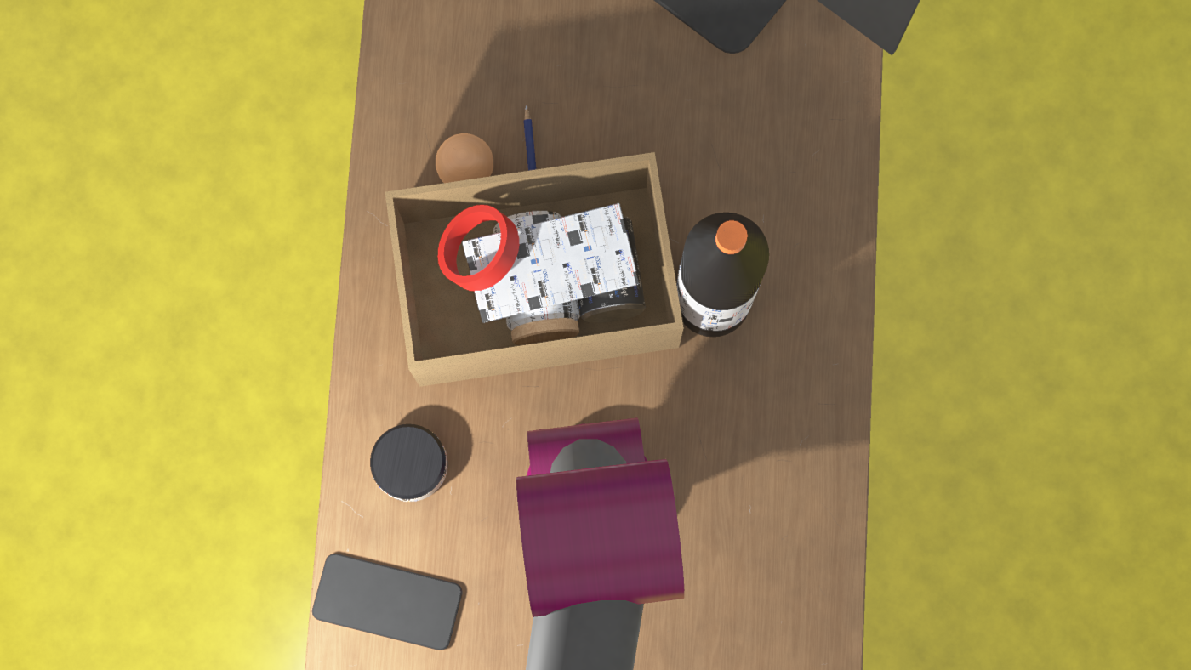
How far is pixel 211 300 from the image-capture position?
296.8 cm

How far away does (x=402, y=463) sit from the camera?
198.7 centimetres

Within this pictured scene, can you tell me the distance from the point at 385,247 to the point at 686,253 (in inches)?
16.40

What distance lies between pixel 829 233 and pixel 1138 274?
1.102 m

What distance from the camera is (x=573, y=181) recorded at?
6.572ft

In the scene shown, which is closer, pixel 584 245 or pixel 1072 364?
pixel 584 245

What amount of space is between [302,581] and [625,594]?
163.2 cm

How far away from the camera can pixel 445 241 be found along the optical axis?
1.964 metres

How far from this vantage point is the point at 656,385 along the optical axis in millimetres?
2037

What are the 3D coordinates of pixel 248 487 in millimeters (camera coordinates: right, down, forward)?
(-566, 250, 2910)

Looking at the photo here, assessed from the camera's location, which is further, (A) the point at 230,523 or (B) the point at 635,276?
(A) the point at 230,523

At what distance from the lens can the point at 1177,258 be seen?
2976mm

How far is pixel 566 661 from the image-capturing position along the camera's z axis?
4.446ft

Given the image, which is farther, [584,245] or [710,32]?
[710,32]

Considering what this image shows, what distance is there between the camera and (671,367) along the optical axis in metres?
2.041

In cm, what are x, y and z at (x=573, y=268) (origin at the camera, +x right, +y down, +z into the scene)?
(-2.4, -7.3, 195.4)

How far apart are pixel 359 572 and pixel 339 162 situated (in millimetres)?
1174

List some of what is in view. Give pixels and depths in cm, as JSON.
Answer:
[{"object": "box", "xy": [556, 263], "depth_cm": 195.4}]
